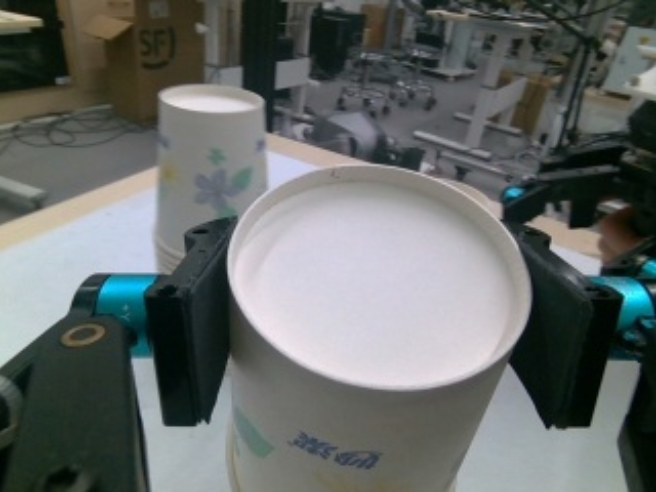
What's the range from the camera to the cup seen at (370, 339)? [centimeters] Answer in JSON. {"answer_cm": 7.2}
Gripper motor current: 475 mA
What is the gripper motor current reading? The gripper motor current is 475 mA.
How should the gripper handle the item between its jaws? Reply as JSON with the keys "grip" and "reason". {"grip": "light, even pressure on both sides", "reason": "thin walls can crush or dent easily"}
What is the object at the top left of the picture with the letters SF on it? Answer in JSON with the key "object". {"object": "cardboard box"}
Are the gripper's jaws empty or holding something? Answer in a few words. Holding something
